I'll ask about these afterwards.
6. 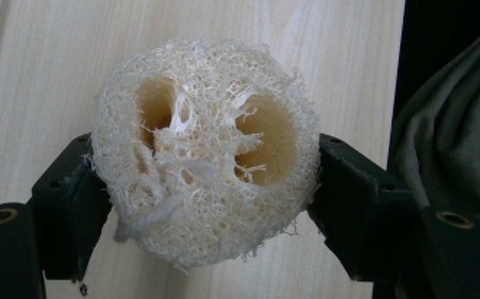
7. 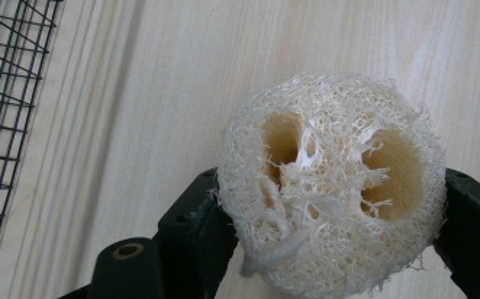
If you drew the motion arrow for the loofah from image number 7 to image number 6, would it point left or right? left
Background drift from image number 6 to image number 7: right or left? right
